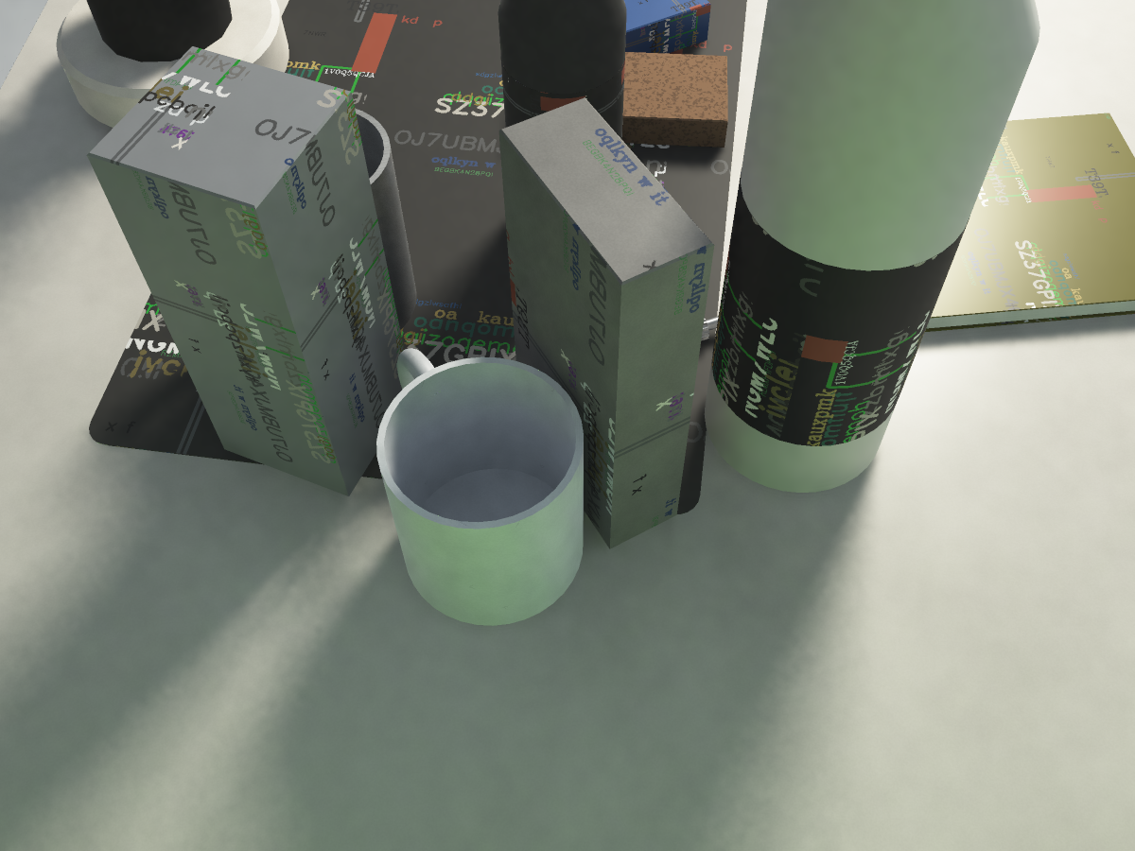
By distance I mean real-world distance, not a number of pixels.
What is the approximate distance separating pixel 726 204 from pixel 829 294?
0.237 metres

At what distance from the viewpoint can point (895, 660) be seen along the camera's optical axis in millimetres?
491

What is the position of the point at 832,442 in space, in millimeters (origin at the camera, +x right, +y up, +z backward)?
(118, -7, -503)

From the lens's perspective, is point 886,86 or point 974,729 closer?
point 886,86

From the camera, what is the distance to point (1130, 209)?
62.7 cm

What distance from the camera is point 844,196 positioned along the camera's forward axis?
0.385 metres

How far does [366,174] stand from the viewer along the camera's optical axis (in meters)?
0.450

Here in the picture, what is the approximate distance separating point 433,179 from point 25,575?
308mm

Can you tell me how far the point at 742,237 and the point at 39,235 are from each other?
1.370 feet

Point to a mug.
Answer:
(482,472)

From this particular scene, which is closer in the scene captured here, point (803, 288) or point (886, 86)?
point (886, 86)

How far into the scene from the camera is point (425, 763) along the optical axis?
467mm

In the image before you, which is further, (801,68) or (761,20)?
(761,20)

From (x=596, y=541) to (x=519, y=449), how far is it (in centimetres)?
5.5

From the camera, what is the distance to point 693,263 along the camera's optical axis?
0.384m

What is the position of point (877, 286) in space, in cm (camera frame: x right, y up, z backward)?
(11.4, 5.1, -41.8)

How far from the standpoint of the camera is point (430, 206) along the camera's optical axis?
2.131 feet

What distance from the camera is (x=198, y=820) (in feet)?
1.492
